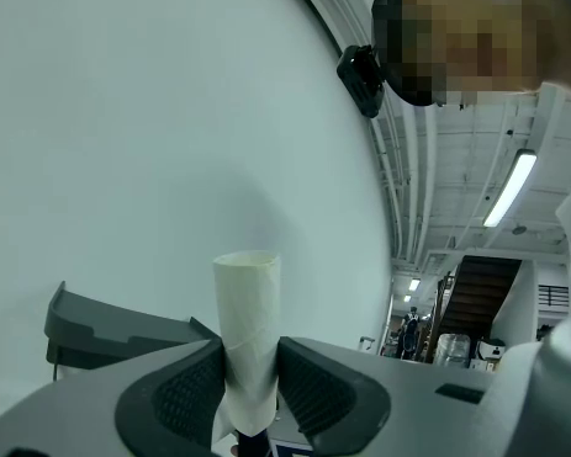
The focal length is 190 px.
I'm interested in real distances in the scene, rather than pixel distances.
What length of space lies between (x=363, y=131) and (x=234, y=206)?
136.0 centimetres

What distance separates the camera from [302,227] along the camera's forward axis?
18.92 inches

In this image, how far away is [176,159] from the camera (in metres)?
0.214

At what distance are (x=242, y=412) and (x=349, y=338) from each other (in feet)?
3.734

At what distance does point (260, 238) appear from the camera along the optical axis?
348 millimetres

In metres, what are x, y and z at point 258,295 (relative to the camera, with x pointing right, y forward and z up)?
(-0.011, 0.076, -0.029)

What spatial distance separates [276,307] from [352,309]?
1.041 metres

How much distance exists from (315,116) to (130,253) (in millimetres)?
637

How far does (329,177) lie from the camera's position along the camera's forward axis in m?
0.649

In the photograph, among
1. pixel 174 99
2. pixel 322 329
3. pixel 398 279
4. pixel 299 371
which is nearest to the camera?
pixel 299 371

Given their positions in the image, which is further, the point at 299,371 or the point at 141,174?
the point at 141,174

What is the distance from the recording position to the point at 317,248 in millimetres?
556

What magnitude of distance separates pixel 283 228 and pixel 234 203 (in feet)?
0.459

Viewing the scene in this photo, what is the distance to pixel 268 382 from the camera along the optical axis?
0.081 metres

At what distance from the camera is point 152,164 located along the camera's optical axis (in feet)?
0.611

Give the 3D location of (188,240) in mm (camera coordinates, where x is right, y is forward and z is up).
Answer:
(-129, 226, -15)

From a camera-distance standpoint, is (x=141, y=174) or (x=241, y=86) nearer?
(x=141, y=174)

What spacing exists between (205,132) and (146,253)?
19.4cm

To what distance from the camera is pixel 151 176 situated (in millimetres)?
185

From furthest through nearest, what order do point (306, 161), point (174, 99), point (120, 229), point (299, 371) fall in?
1. point (306, 161)
2. point (174, 99)
3. point (120, 229)
4. point (299, 371)

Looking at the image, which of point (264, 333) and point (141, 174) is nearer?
point (264, 333)

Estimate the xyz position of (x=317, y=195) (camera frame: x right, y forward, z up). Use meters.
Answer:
(0.095, 0.558, 0.098)

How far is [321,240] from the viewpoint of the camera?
0.576 metres
